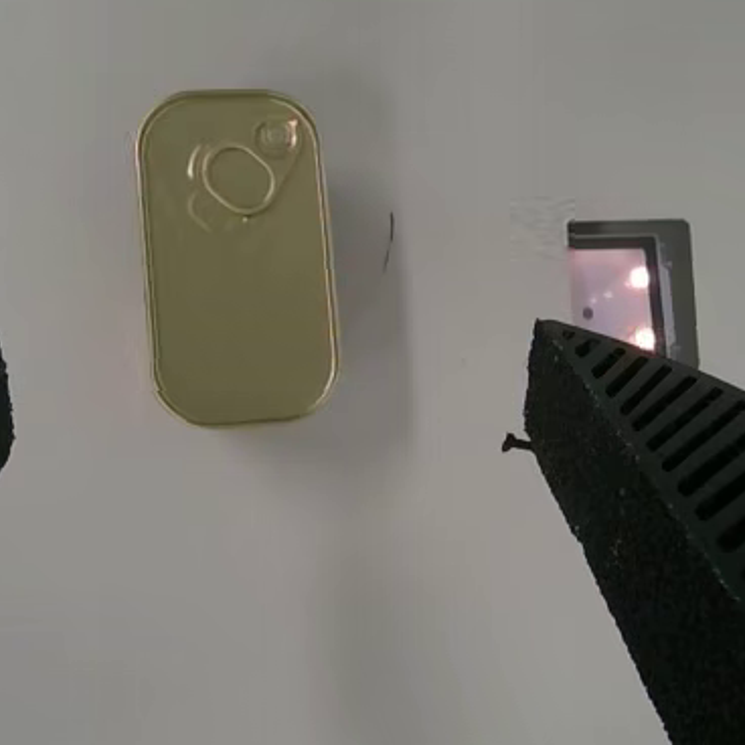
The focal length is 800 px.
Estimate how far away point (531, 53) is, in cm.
31.3
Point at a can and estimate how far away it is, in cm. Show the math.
Location: (241, 306)
Opposite edges: (224, 91), (250, 422)
Size in pixels = sqrt((250 - 224)^2 + (422 - 91)^2) = 332 px
True size ≈ 10.2 cm
Distance from the camera = focal length * true size / size in pixels = 800 * 10.2 / 332 = 24.6 cm
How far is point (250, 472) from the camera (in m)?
0.290
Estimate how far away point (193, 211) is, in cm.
24.4
